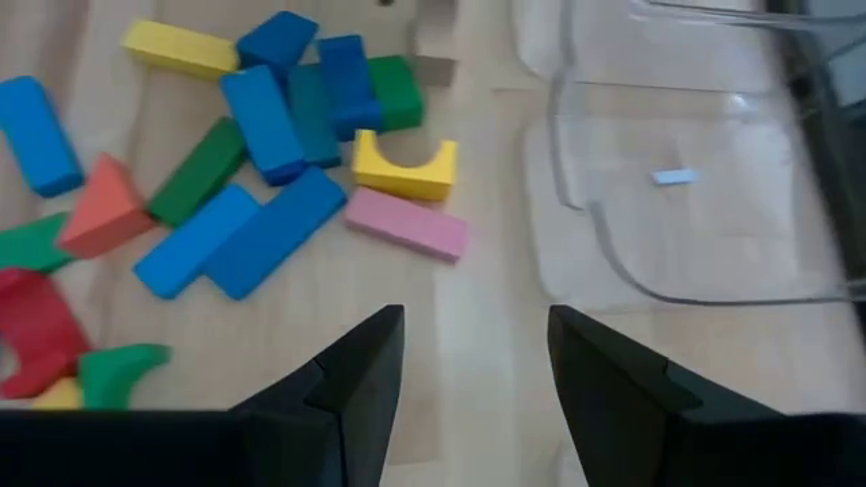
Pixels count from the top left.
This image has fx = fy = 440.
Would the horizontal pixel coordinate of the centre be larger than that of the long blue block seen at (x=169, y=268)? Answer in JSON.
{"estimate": "yes"}
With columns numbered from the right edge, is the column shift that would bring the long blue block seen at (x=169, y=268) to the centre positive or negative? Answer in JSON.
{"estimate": "negative"}
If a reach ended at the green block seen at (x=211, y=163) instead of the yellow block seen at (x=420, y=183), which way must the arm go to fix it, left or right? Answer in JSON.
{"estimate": "right"}
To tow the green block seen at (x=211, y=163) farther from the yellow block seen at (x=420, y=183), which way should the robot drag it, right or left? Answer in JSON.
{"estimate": "left"}
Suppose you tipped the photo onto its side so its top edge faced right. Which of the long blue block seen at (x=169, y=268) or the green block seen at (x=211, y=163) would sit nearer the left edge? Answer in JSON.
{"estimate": "the long blue block"}
